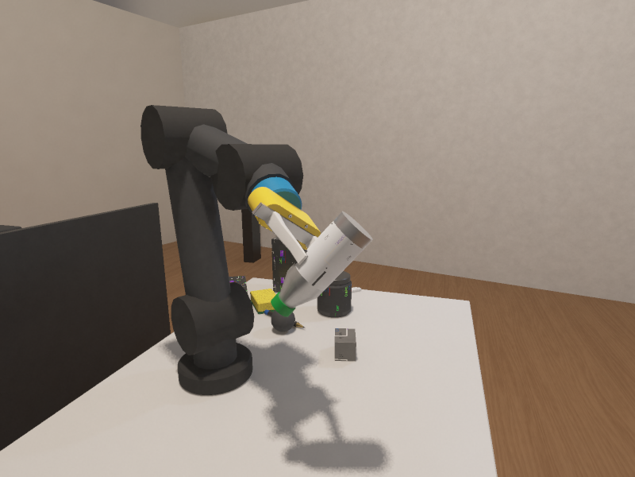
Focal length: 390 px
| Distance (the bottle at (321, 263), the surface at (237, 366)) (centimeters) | 36 |
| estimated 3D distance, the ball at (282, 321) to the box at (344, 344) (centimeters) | 17 |
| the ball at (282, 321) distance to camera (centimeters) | 88 |
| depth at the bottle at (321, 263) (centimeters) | 45 |
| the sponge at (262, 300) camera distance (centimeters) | 102 |
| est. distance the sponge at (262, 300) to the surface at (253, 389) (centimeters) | 34 |
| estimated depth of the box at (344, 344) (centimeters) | 78 |
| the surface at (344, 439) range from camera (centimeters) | 58 |
